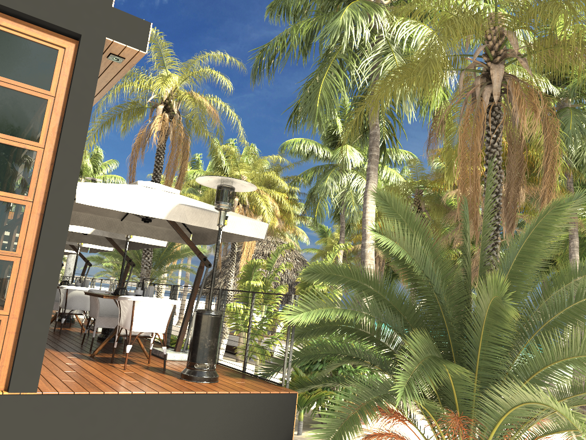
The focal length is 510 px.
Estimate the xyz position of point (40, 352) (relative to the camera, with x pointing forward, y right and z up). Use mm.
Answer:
(3945, -1964, -1105)

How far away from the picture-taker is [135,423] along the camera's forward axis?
4322 mm

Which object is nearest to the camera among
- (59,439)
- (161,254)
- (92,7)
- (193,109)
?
(59,439)

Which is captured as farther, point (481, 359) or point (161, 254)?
point (161, 254)

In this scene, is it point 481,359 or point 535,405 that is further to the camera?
point 481,359

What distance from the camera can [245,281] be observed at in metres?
15.2

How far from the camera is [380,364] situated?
249 inches

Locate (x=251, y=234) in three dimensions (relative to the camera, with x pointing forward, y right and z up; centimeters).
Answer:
(641, -52, -31)

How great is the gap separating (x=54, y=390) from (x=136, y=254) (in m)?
18.3

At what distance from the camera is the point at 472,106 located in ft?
31.4

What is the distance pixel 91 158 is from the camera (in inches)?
1943

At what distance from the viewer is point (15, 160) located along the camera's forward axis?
4.05 metres

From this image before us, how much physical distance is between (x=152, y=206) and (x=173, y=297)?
325 centimetres

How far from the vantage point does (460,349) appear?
642cm

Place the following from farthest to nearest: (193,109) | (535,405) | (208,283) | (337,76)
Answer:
(208,283) > (193,109) > (337,76) > (535,405)

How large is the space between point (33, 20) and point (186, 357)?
4.37 meters

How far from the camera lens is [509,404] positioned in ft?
17.4

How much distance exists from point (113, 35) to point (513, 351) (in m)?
5.52

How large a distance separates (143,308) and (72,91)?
247 cm

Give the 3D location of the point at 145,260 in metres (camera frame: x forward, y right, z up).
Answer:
(19.93, -5.81, -1.99)

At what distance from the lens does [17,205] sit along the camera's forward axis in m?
4.03

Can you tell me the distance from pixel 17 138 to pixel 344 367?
30.2 feet

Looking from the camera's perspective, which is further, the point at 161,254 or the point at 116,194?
the point at 161,254
